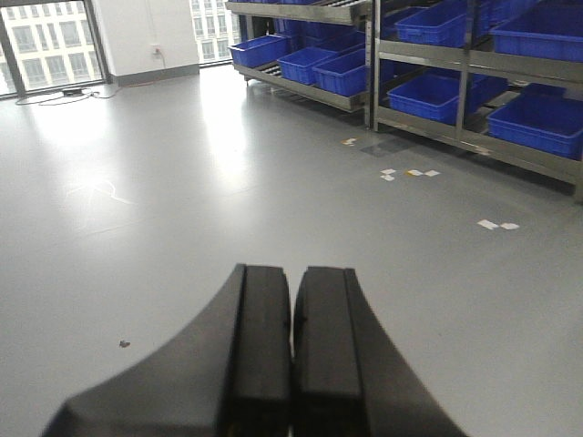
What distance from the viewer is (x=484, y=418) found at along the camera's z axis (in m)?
1.049

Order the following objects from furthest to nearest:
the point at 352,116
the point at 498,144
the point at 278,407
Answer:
the point at 352,116 → the point at 498,144 → the point at 278,407

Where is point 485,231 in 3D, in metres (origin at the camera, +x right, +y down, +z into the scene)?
(0.789, 0.127, 1.735)

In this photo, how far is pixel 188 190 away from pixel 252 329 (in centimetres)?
220.3

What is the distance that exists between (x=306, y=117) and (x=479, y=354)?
7.244 ft

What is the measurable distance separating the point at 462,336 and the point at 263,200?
3.558 feet

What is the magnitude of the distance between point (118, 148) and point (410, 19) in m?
1.884

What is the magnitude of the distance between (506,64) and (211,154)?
5.213 feet

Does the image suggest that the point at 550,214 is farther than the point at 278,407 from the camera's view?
Yes

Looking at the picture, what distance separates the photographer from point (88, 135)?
3.168 m

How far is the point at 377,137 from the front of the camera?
2.724 metres

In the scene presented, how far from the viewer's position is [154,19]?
4.375 meters

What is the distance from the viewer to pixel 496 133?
2087 millimetres

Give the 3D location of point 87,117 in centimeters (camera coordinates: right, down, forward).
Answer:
(-151.4, -63.7, 356.3)

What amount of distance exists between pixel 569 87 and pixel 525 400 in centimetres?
124.2

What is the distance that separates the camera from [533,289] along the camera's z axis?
1.423 m

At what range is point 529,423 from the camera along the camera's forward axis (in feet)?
3.367

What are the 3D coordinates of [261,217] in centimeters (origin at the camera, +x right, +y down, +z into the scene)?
(-8.1, 8.1, 196.1)

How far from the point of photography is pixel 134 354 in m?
1.318

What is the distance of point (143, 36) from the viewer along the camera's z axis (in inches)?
172.32

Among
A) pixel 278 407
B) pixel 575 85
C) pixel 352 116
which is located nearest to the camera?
pixel 278 407

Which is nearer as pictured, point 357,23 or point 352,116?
point 357,23

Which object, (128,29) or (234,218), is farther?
(128,29)
